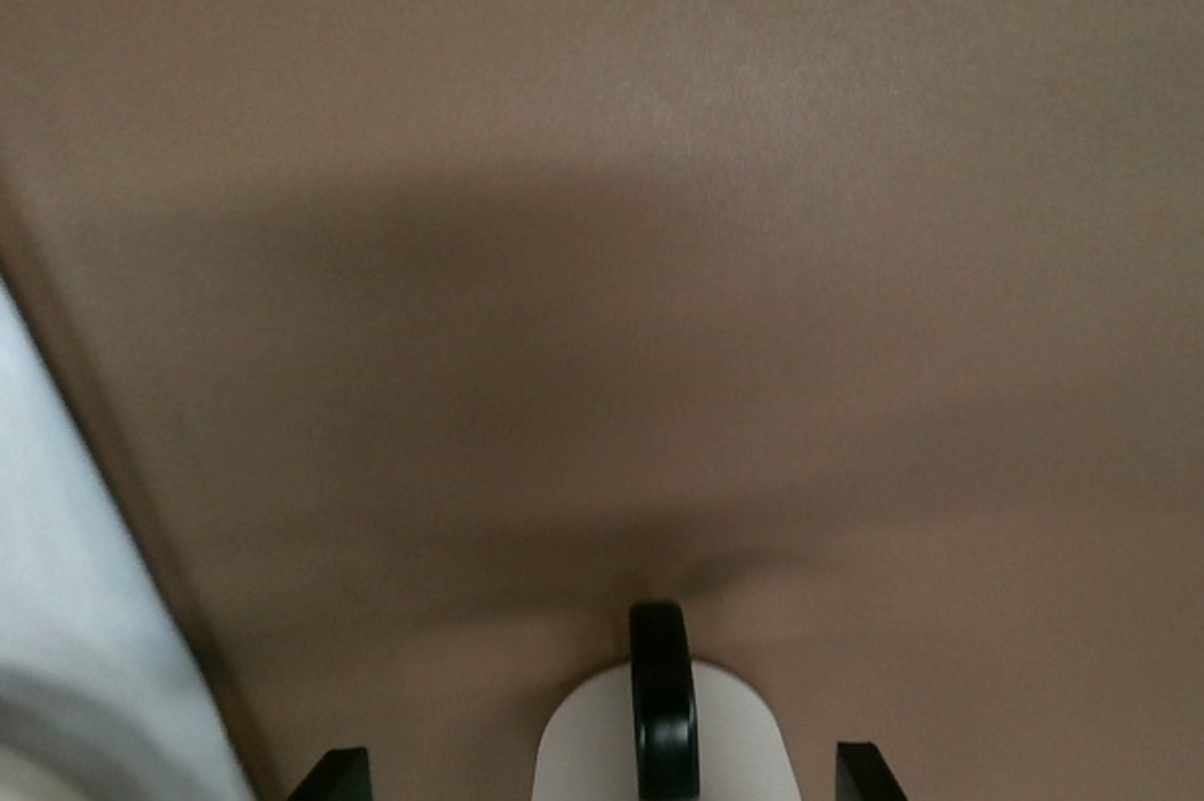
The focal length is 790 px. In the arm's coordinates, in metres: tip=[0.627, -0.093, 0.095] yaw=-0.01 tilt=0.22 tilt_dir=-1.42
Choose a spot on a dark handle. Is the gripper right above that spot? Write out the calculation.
Dark handle: pixel (657, 631)
Spot straight below the gripper: (608, 551)
Gap right in the picture ≈ 0.015 m
Gap up in the picture ≈ -0.009 m
Picture right, in the arm's axes = (cos(yaw), sin(yaw)) = (cos(-0.01), sin(-0.01)) = (1.000, -0.010)
Picture up, in the arm's axes = (-sin(yaw), cos(yaw)) = (0.010, 1.000)
Move = gap right × picture right + gap up × picture up = 0.015 × (1.000, -0.010) + (-0.009) × (0.010, 1.000) = (0.015, -0.009) m
Target = tip + move = (0.627, -0.093) + (0.015, -0.009) = (0.642, -0.102) m
Length of the move = √(0.015² + (-0.009)²) = 0.017 m
Lined up (within 0.02 m)? 0.017 < 0.02, so yes
